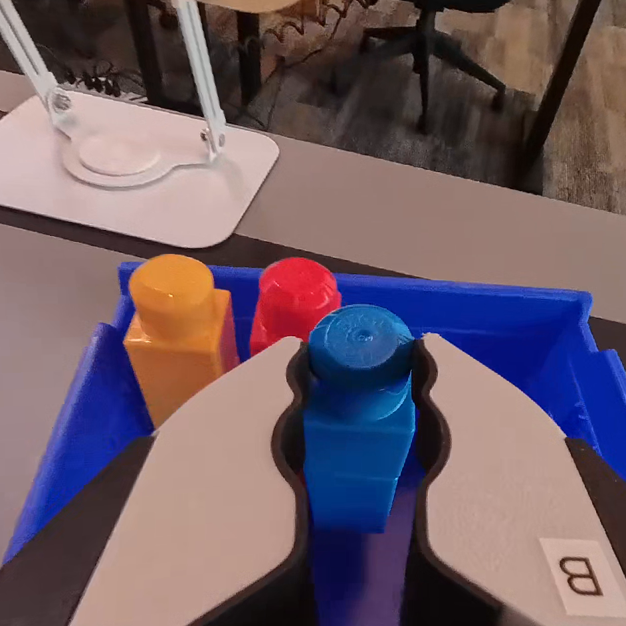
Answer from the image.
- farther from camera (point (x=71, y=583) vs point (x=78, y=80)): point (x=78, y=80)
- depth of point (x=625, y=405) (metres): 0.197
- estimated depth of point (x=454, y=516) (metres): 0.074
- camera-to-point (x=113, y=580) distance (metres): 0.068
- spatial distance point (x=72, y=468) to point (x=606, y=547) (metres): 0.176
